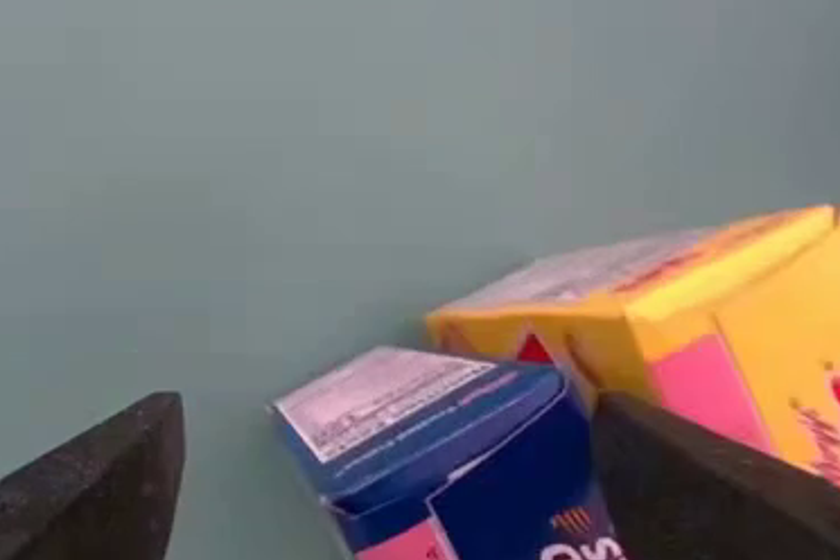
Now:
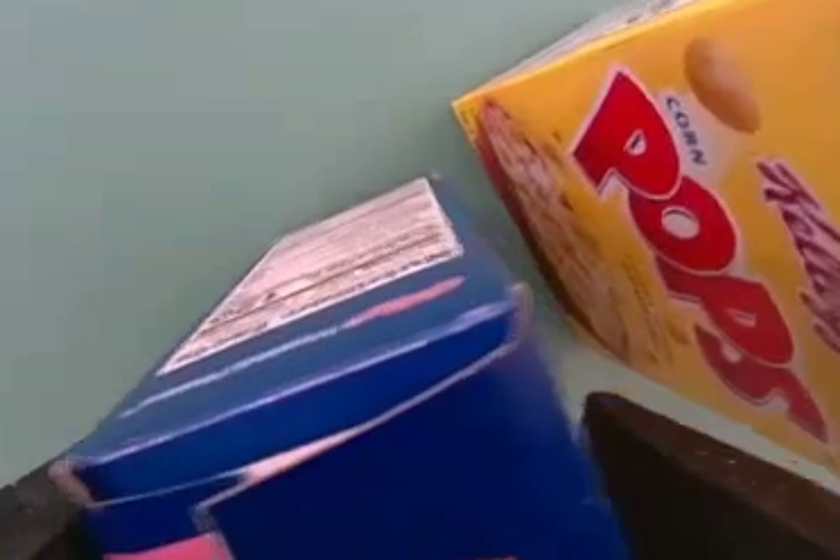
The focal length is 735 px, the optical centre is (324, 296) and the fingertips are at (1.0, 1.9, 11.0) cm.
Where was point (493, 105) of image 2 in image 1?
[453, 327]
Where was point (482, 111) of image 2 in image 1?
[445, 328]
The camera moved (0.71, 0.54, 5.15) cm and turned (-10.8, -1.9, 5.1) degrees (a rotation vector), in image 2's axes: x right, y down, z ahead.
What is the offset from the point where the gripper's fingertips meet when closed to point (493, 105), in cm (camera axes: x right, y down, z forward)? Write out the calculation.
Same point in image 1: (453, 327)
Lens distortion: small
With the camera's turn undone = (453, 327) rotated by (10.8, 1.9, -5.1) degrees = (476, 175)
Disparity in y = 175 - 105 = 70 px
Pixels from centre = 175 - 296 = -121 px
Depth = (focal length * move down - pixels from centre * move ahead) / disparity = (735 * 0.54 - (-121) * 5.15) / 70 = (396.9 - (-623.15)) / 70 = 1020.05 / 70 = 14.6 cm
Right of the camera = (x - centre x) * depth / focal length = (493 - 324) * 14.6 / 735 = 3.4 cm
Down from the camera = (y - centre y) * depth / focal length = (105 - 296) * 14.6 / 735 = -3.8 cm
Offset = (right, down, depth) - fingertips = (3.4, -3.8, 14.6) - (1.0, 1.9, 11.0) = (2.4, -5.7, 3.6) cm
If I closed now, would that point be between the fingertips? no
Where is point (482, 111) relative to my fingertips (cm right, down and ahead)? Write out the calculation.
Same point in image 1: (445, 328)
Lens distortion: small
With the camera's turn undone = (445, 328) rotated by (10.8, 1.9, -5.1) degrees = (468, 176)
Disparity in y = 176 - 111 = 65 px
Pixels from centre = 176 - 296 = -120 px
Depth = (focal length * move down - pixels from centre * move ahead) / disparity = (735 * 0.54 - (-120) * 5.15) / 65 = (396.9 - (-618)) / 65 = 1014.9 / 65 = 15.6 cm
Right of the camera = (x - centre x) * depth / focal length = (482 - 324) * 15.6 / 735 = 3.4 cm
Down from the camera = (y - centre y) * depth / focal length = (111 - 296) * 15.6 / 735 = -3.9 cm
Offset = (right, down, depth) - fingertips = (3.4, -3.9, 15.6) - (1.0, 1.9, 11.0) = (2.4, -5.8, 4.6) cm
If I closed now, would that point be between the fingertips? no
